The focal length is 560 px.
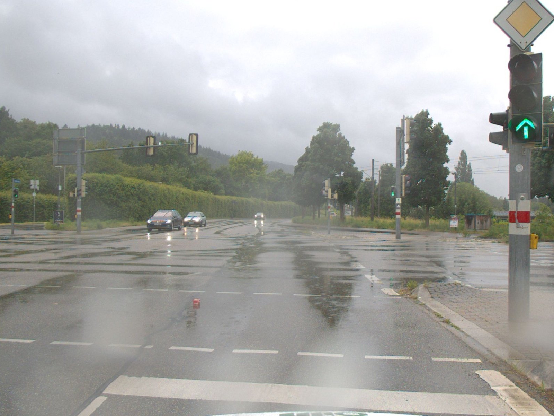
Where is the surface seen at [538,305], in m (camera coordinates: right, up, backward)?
(4.19, -1.48, -8.83)

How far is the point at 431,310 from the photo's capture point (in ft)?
27.9

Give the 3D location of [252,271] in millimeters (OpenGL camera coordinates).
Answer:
(-609, -1484, -13740)

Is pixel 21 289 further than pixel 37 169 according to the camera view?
No

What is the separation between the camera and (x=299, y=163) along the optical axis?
6423cm

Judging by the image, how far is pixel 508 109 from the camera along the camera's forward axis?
7.73 meters

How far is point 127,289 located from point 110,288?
0.38 meters

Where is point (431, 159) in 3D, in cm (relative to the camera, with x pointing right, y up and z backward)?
(1289, 382, -4633)

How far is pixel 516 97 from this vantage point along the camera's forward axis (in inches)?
289

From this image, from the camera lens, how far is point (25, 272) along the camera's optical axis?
13141 millimetres

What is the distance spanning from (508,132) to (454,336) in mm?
2959

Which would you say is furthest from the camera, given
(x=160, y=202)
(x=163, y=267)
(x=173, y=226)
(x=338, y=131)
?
(x=160, y=202)

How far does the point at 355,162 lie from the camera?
5462 centimetres

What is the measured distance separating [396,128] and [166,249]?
16.5 meters

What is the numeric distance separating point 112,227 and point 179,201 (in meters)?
26.6

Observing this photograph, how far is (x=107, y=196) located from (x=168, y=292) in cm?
4089

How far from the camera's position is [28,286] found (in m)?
10.9

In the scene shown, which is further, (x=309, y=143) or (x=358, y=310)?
(x=309, y=143)

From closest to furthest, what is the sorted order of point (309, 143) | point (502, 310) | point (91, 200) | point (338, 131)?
point (502, 310), point (91, 200), point (338, 131), point (309, 143)

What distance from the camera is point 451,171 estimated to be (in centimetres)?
4603

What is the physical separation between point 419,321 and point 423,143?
38.5 meters

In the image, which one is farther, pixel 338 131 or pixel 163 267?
pixel 338 131

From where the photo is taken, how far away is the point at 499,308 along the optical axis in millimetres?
8392
